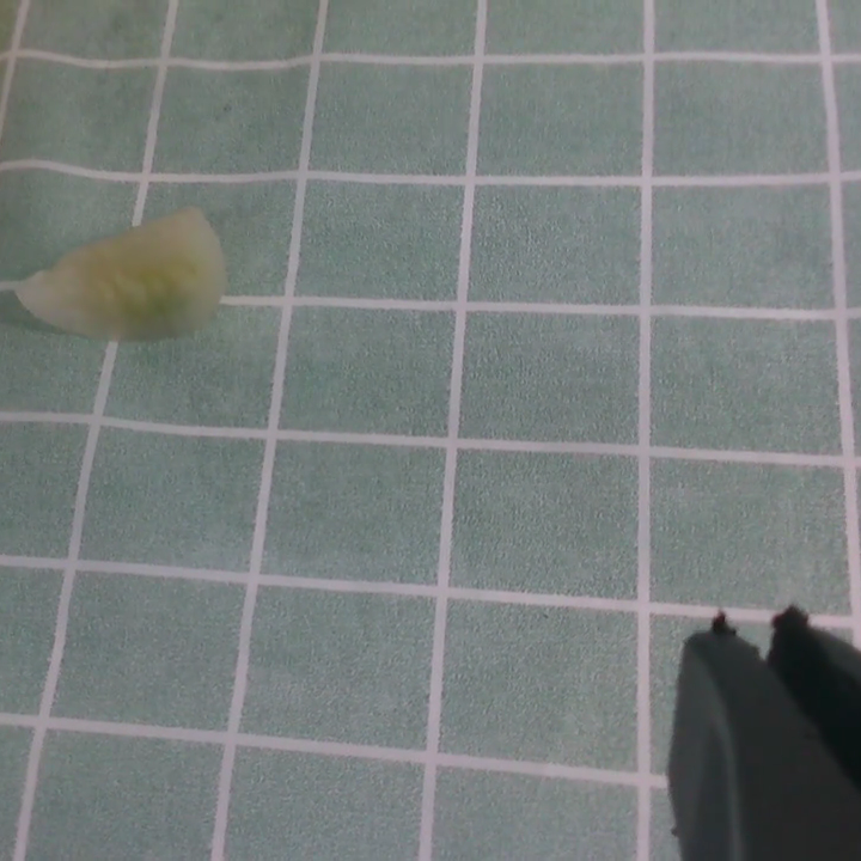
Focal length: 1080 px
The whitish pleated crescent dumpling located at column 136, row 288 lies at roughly 11.7 inches from the camera.
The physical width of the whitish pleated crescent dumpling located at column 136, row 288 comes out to 1.2 inches.
